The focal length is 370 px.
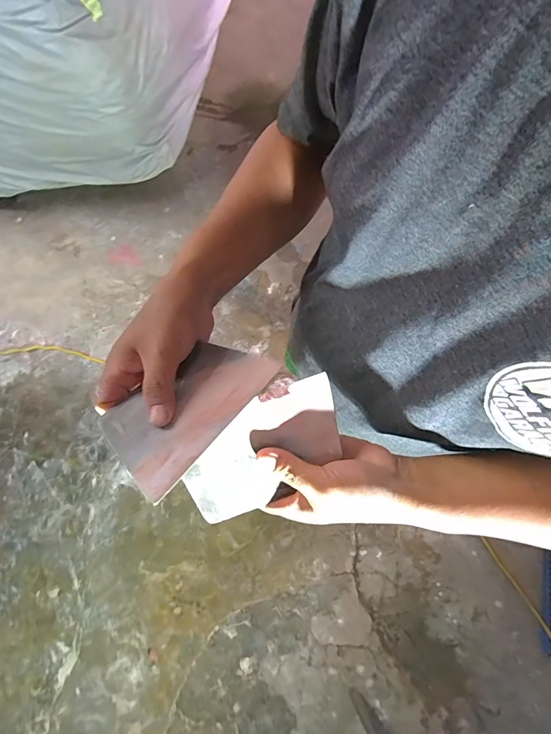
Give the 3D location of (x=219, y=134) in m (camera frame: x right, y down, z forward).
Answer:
(-0.265, -1.104, 1.728)

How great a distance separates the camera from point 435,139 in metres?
0.205

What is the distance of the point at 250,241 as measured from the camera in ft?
1.206

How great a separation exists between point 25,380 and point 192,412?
1.587 meters

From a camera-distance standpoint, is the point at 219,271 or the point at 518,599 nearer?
the point at 219,271

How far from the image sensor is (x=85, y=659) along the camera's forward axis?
1.241m

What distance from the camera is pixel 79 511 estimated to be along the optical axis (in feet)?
4.518

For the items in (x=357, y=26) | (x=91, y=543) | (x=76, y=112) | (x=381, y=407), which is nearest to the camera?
(x=357, y=26)

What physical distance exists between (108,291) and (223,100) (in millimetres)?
1164

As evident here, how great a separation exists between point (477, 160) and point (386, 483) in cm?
22.6

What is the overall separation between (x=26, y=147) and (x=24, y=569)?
1562mm

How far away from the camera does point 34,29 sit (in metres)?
0.981

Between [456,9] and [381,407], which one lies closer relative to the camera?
[456,9]

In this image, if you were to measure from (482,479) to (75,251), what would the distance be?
1.872 m

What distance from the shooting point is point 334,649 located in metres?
1.242

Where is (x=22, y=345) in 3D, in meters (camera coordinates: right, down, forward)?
(-1.107, -0.097, 1.582)

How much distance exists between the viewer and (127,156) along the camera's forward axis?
1.424 meters

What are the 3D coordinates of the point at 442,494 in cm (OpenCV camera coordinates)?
(13.8, 10.6, 30.7)

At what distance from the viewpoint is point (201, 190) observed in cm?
171.3

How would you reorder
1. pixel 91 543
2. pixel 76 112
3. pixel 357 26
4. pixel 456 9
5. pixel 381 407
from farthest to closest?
1. pixel 91 543
2. pixel 76 112
3. pixel 381 407
4. pixel 357 26
5. pixel 456 9

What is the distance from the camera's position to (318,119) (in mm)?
327

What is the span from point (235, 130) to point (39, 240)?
106.6 cm

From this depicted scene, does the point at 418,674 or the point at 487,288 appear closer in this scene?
the point at 487,288
